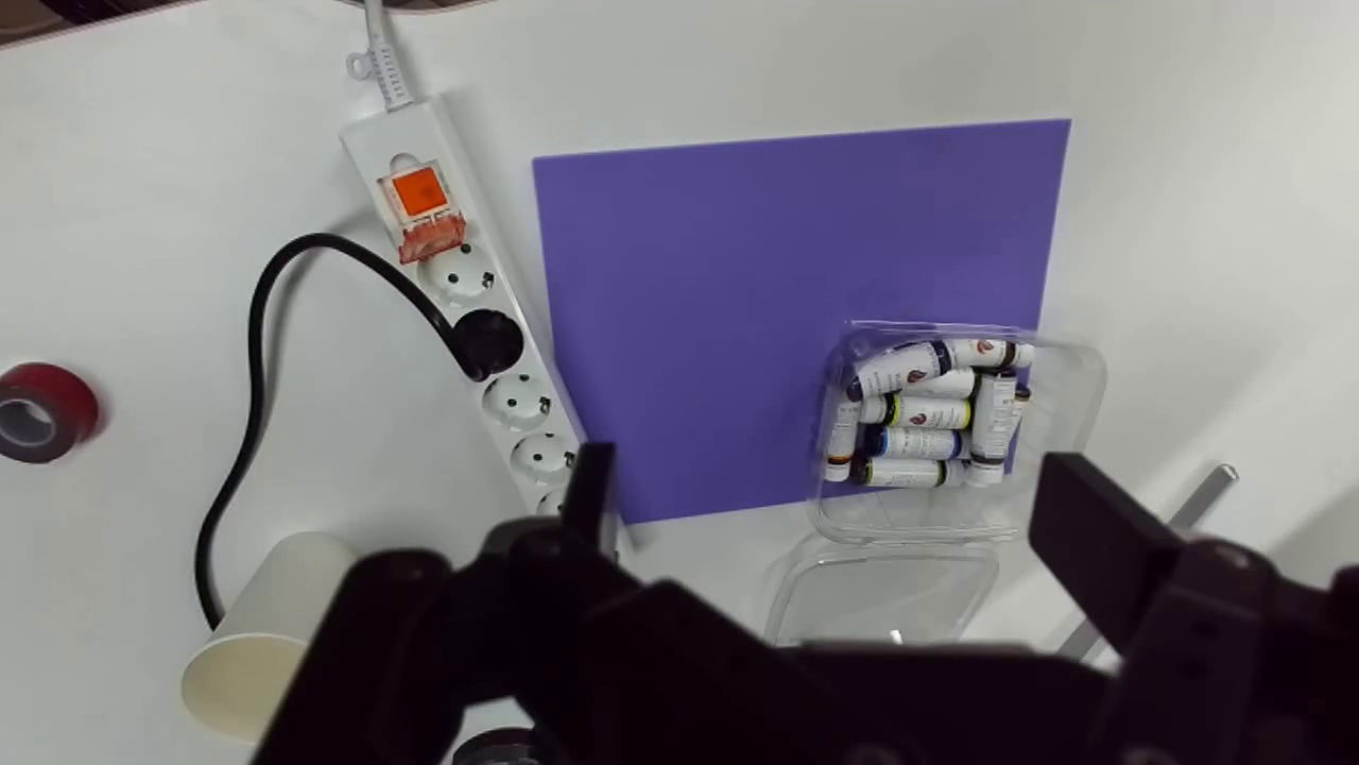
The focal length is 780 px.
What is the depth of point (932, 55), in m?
0.444
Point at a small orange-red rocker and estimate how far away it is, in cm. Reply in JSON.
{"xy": [422, 191], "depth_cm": 39.5}
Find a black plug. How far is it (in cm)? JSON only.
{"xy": [488, 342], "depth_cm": 42.3}
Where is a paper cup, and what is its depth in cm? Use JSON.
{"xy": [281, 595], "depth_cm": 45.0}
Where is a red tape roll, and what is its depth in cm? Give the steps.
Position in the image: (74, 404)
Edge pixels: (51, 364), (51, 461)
Size in the image = 461 − 364 = 97 px
Physical size ≈ 5.4 cm
Distance from the camera = focal length × physical size ÷ size in the image = 780 × 5.4 ÷ 97 = 43.4 cm
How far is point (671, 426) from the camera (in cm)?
52.5
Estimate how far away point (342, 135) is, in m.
0.378
